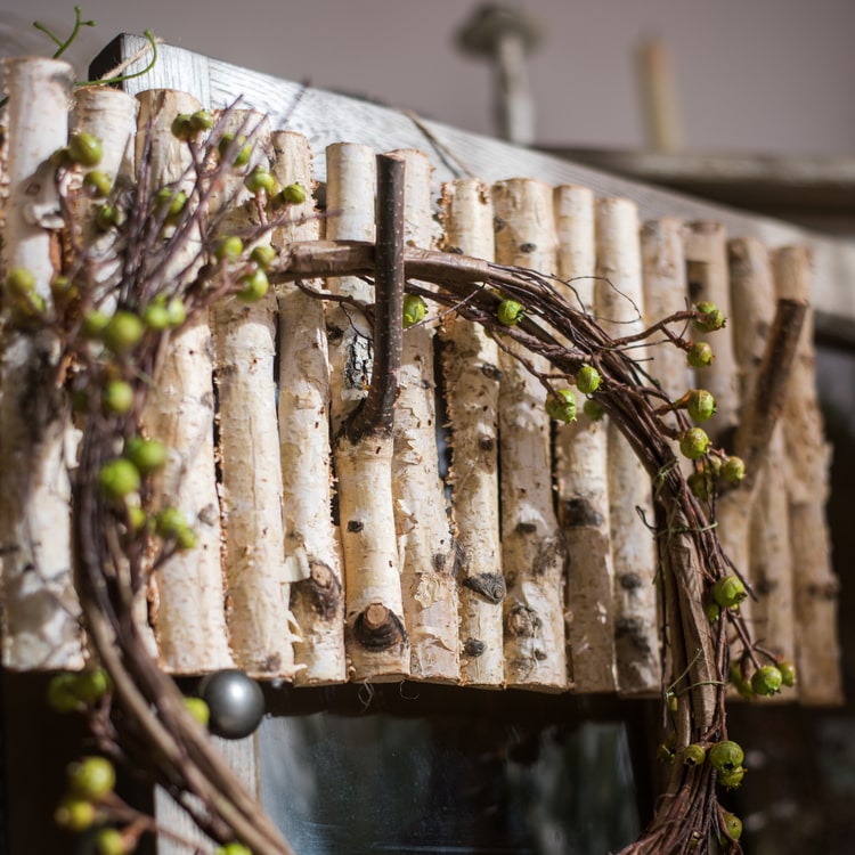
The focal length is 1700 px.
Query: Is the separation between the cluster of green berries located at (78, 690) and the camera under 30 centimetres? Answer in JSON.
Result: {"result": false}
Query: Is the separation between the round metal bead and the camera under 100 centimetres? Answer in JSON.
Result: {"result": true}
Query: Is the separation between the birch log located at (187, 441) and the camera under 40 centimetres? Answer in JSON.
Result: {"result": false}
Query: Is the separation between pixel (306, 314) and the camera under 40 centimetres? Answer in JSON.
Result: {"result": false}
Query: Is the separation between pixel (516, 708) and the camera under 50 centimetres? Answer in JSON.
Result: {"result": false}
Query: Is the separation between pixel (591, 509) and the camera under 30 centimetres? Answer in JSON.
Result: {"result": false}
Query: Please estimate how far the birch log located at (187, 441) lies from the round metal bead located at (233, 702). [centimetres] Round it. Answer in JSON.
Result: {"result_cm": 9}
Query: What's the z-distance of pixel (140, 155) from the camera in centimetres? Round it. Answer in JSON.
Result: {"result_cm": 63}
